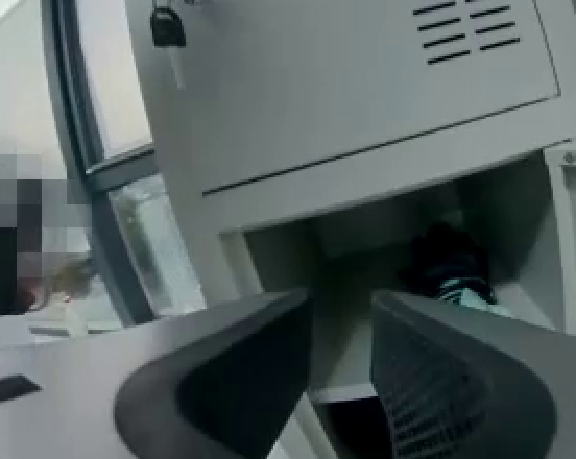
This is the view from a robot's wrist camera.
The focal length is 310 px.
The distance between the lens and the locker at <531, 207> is 0.252 meters.
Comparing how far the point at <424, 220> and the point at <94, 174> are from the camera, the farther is the point at <94, 174>.
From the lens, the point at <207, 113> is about 0.207 meters away.
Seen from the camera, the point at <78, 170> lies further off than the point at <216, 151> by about 0.884 meters.
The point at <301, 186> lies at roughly 0.207 meters from the camera.
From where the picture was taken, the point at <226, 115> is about 0.204 meters away.
